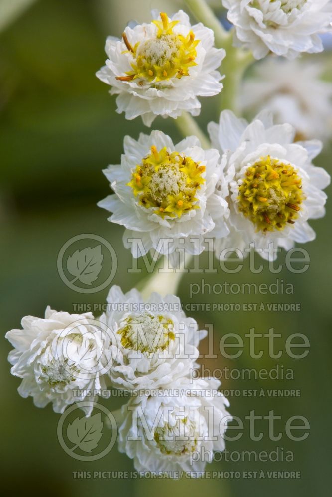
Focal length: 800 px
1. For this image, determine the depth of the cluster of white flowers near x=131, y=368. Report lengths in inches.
Somewhere near 2.4in.
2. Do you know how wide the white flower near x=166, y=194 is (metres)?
About 0.010m across.
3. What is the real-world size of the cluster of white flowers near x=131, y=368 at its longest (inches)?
Maybe 0.7in.
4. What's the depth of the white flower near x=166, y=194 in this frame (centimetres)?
Its depth is about 6.2cm.
